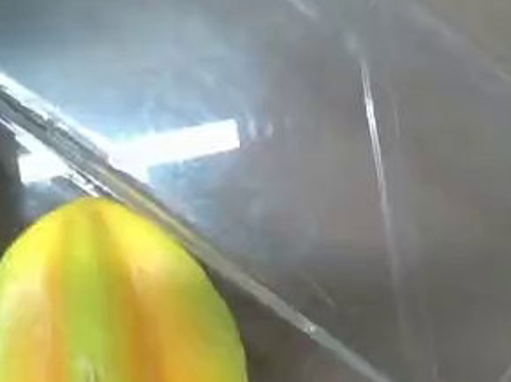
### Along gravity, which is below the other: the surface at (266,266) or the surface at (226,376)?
The surface at (266,266).

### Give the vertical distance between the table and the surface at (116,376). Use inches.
3.7 in.

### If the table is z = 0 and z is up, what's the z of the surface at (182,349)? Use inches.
3.2 in.

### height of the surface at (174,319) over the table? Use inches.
3.2 in.

